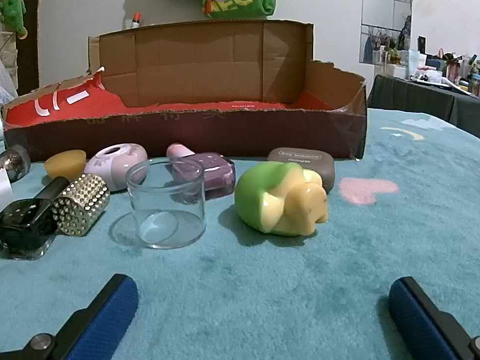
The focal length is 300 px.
**If the green-and-yellow toy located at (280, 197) were moved slightly leftward in the frame, would it get farther from the studded gold cylinder located at (80, 204) in the image?**
no

**Sliding the green-and-yellow toy away from the studded gold cylinder located at (80, 204)? Push it left or right, as the camera sees it?**
right

